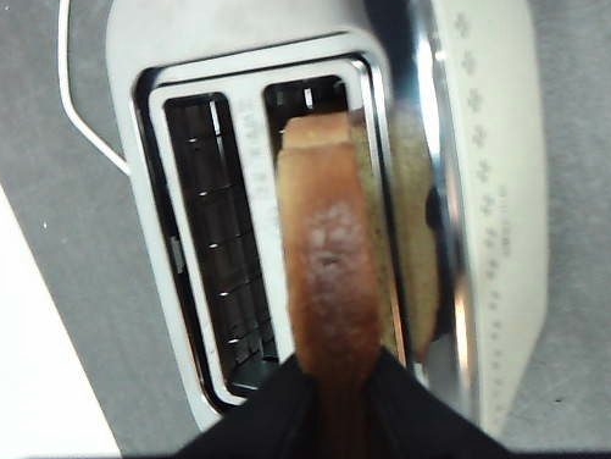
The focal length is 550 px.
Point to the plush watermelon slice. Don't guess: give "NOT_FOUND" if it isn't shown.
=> NOT_FOUND
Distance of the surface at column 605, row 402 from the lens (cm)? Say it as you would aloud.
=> Thirty-six centimetres
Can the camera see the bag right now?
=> No
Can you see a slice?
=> Yes
